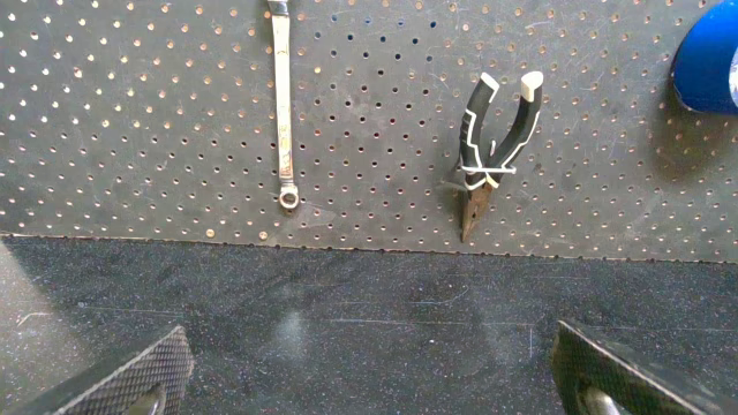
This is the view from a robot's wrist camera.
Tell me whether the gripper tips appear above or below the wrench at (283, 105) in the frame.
below
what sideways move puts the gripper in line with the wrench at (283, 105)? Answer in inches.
3.3 inches left
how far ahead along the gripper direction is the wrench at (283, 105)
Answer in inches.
9.8 inches
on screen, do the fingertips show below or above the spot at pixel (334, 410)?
above
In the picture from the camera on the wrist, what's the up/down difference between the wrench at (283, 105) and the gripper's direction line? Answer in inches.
0.4 inches up
